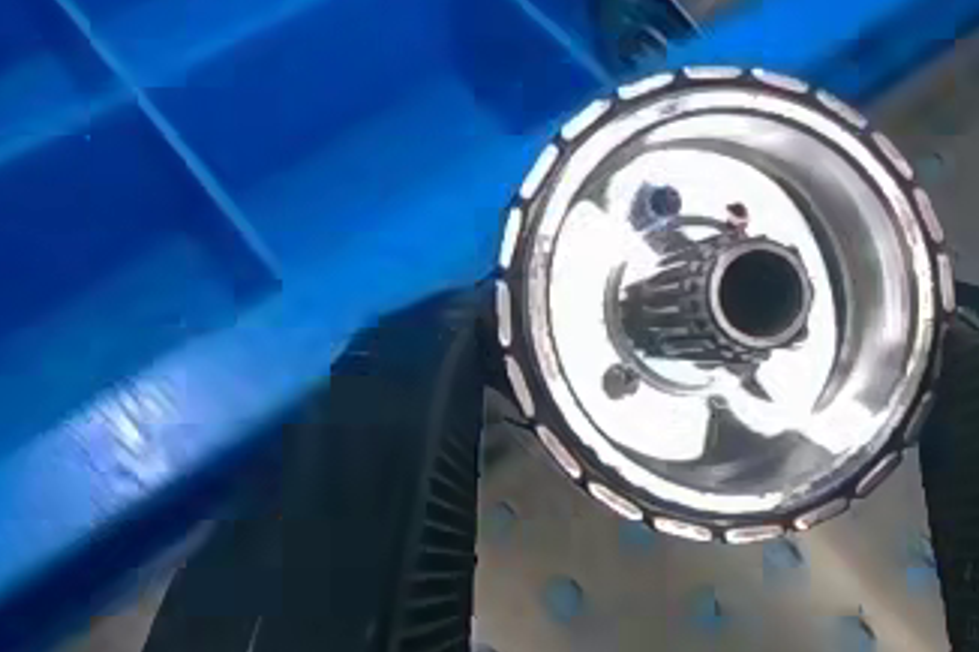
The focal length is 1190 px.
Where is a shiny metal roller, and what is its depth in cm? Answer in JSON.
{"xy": [647, 250], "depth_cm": 9.8}
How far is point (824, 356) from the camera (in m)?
0.095
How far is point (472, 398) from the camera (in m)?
0.088
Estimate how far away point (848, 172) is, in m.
0.096
